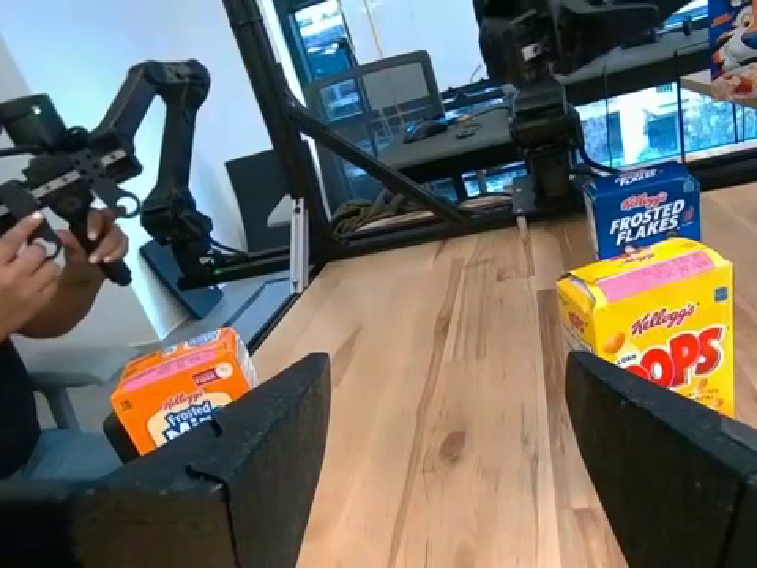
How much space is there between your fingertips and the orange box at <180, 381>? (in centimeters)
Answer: 24
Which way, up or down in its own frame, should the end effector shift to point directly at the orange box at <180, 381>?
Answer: down
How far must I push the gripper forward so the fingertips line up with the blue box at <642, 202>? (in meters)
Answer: 0.28
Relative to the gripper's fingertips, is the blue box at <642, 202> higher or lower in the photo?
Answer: higher
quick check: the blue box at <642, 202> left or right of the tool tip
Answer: right
